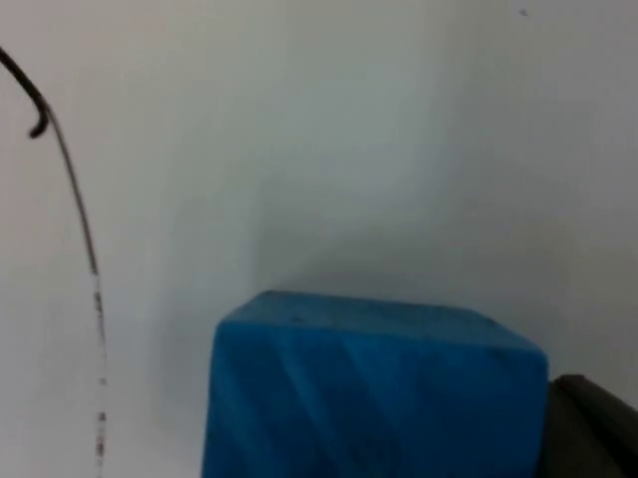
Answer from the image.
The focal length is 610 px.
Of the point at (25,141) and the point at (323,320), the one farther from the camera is the point at (25,141).
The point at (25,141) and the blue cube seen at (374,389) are 10.0 centimetres apart.
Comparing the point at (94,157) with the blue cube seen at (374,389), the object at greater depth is the point at (94,157).
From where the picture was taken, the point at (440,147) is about 13.2 centimetres away.
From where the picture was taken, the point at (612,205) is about 13.1 centimetres away.
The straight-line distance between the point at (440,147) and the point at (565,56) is 3.2 centimetres.
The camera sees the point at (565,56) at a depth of 13.0 centimetres.
